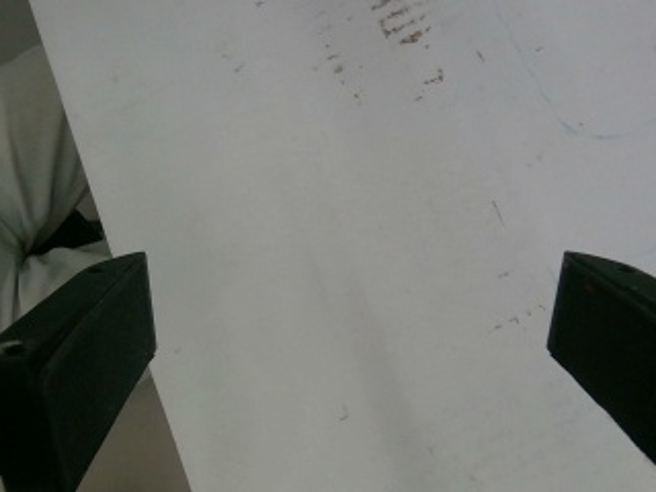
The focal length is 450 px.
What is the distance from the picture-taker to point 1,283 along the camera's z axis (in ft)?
1.300

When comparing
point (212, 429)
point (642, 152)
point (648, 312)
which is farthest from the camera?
point (642, 152)

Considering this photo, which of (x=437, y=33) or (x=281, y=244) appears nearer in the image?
(x=281, y=244)

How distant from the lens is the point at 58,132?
455 mm

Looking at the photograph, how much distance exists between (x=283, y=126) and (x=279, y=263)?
0.092m

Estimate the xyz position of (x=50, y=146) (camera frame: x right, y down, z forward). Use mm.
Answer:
(-294, -105, 456)

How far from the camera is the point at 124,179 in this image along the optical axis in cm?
29.1

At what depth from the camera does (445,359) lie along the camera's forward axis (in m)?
0.268

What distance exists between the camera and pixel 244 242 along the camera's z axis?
28.2 centimetres

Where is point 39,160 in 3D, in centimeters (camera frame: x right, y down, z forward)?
(-30.4, -9.0, 45.5)

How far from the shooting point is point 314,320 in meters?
0.273

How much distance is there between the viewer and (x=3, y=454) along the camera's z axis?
0.060m

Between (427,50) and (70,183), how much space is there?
405 millimetres

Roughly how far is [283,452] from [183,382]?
0.073 m

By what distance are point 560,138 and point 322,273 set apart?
0.175m

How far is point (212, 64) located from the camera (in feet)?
0.995

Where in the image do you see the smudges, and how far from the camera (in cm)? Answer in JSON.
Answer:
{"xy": [402, 21], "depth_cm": 30.6}

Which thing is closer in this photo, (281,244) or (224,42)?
(281,244)
